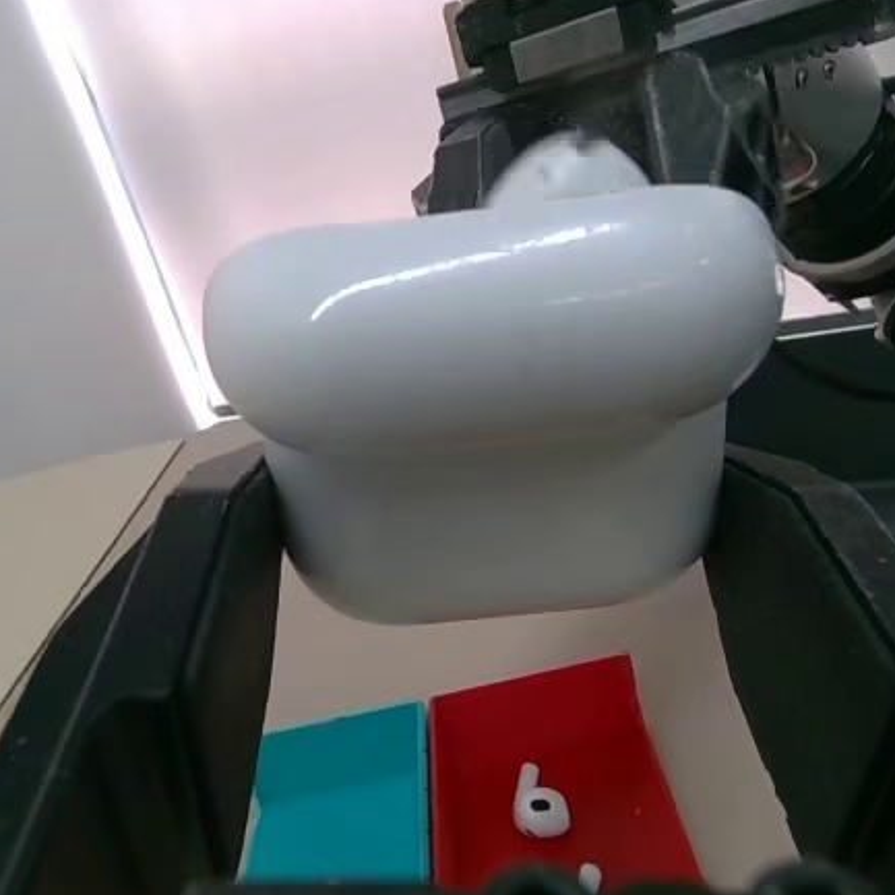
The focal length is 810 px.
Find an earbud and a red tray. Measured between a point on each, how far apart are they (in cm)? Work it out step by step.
Earbud: pixel (542, 815), depth ≈ 24.9 cm
Red tray: pixel (569, 720), depth ≈ 28.2 cm
Difference across the image ≈ 2.3 cm
Depth difference = 28.2 − 24.9 = 3.3 cm
Straight-line distance = √(difference across the image² + depth difference²) = √(2.3² + 3.3²) = 4.0 cm
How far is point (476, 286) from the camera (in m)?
0.069
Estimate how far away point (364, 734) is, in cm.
28.5
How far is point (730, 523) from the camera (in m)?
0.090
